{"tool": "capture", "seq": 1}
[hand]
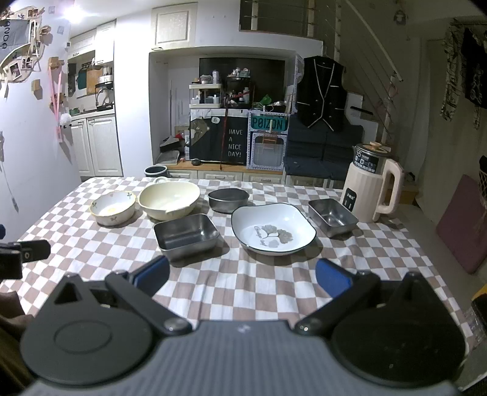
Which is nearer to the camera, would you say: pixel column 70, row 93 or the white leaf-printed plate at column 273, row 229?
The white leaf-printed plate at column 273, row 229 is in front.
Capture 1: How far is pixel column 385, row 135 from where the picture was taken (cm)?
201.7 centimeters, roughly.
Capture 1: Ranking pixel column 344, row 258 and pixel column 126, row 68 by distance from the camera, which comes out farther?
Pixel column 126, row 68 sits farther back.
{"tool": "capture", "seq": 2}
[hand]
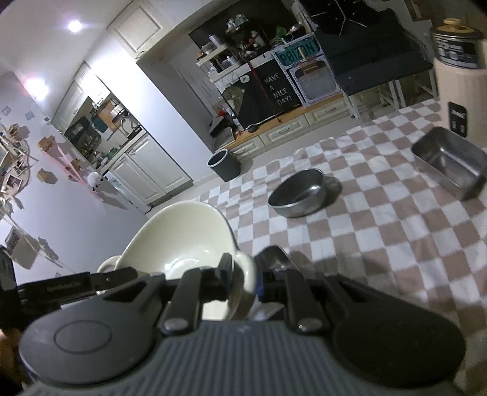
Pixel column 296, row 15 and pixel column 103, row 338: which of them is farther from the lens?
Pixel column 296, row 15, by depth.
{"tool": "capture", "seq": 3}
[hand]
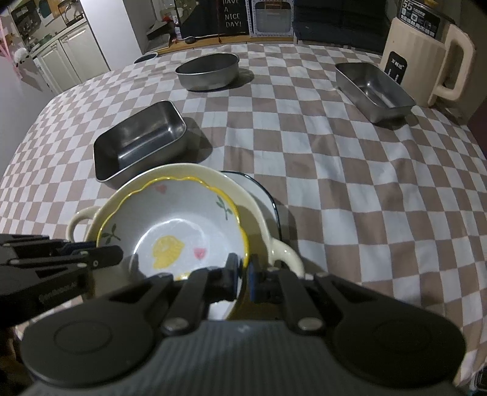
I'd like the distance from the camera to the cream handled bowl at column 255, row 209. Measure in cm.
About 16.3 centimeters from the camera.
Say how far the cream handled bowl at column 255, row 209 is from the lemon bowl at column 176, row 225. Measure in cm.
About 7.3 centimeters.
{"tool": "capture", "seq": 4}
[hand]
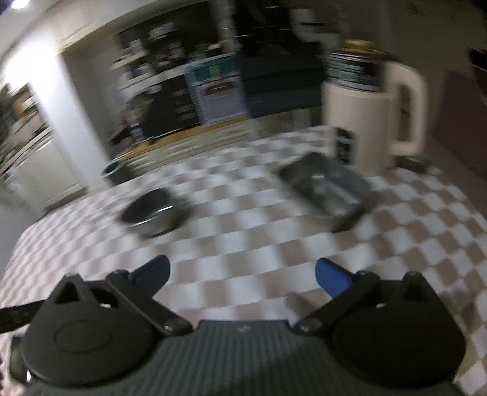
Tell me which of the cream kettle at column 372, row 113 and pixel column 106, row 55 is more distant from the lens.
Pixel column 106, row 55.
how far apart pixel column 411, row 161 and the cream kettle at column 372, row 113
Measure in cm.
My estimate is 17.0 centimeters.
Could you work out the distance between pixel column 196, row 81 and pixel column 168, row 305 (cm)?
Best guess: 178.6 centimeters.
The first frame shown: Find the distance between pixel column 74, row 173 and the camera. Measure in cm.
Depth: 117.5 centimeters.
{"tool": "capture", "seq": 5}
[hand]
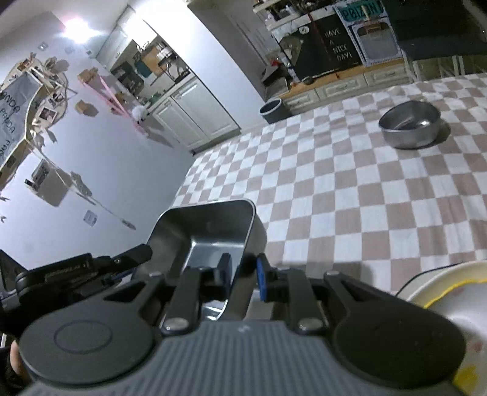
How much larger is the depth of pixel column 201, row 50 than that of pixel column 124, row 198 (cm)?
by 68.7 centimeters
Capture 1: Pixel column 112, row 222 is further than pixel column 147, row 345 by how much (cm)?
About 49.2 centimeters further away.
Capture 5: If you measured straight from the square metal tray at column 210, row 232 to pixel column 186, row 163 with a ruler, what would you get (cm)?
Around 113.2 centimeters, point to point.
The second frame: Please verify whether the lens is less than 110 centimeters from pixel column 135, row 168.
nope
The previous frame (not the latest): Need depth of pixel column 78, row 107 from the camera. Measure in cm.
Approximately 143.4 centimeters.
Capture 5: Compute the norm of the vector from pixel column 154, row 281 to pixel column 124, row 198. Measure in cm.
It's about 103.4 centimeters.
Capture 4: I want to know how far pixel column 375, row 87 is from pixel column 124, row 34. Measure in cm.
Looks like 224.9 centimeters.
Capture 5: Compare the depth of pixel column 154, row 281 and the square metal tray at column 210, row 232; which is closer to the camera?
The nearer one is pixel column 154, row 281.
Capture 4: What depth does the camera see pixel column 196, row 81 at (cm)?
160.4 centimeters from the camera.
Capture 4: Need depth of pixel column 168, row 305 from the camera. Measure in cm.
26.6 centimeters or so.
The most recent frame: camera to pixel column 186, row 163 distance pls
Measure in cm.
129.3 centimeters.
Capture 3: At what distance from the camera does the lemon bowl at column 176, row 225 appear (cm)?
It's about 18.9 centimeters away.
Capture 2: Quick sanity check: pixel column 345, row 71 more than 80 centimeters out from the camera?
yep
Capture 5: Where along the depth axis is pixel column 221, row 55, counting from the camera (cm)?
Roughly 167.5 centimeters from the viewpoint.
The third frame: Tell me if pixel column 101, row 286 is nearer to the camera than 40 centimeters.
yep
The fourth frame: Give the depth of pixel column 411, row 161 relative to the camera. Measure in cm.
Around 35.8 centimeters.
